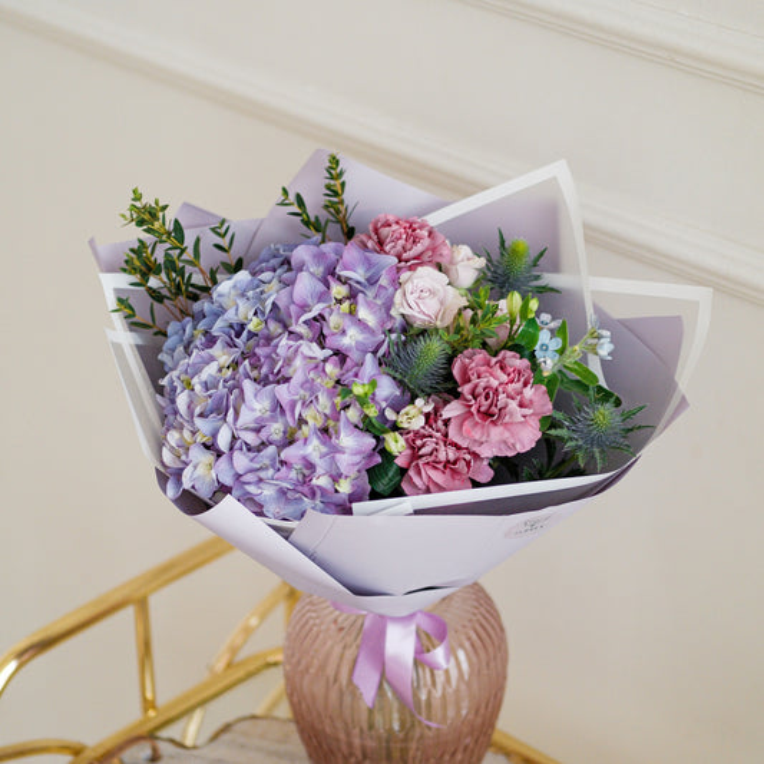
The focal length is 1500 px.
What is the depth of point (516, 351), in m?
0.879
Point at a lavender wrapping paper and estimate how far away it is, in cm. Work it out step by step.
Location: (443, 522)
Edge pixels: (181, 509), (705, 290)
Apparent size = sqrt((705 - 181)**2 + (509 - 290)**2) = 568 px
Actual size ~ 35.2 cm
Depth = focal length * actual size / apparent size = 1500 * 35.2 / 568 = 93.0 cm
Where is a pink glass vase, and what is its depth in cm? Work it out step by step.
Location: (390, 718)
Edge pixels: (287, 690), (505, 684)
Apparent size = sqrt((505 - 287)**2 + (690 - 684)**2) = 218 px
Actual size ~ 14.9 cm
Depth = focal length * actual size / apparent size = 1500 * 14.9 / 218 = 102.5 cm
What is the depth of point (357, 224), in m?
1.002
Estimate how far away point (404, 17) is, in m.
1.166
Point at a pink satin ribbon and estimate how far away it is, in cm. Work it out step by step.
Location: (397, 652)
Edge pixels: (356, 684), (442, 618)
Apparent size = sqrt((442 - 356)**2 + (684 - 618)**2) = 108 px
Actual size ~ 7.2 cm
Depth = focal length * actual size / apparent size = 1500 * 7.2 / 108 = 100.0 cm
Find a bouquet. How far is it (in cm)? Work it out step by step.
Location: (384, 376)
Edge pixels: (118, 359), (681, 397)
Apparent size = sqrt((681 - 118)**2 + (397 - 359)**2) = 564 px
Actual size ~ 33.7 cm
Depth = focal length * actual size / apparent size = 1500 * 33.7 / 564 = 89.6 cm
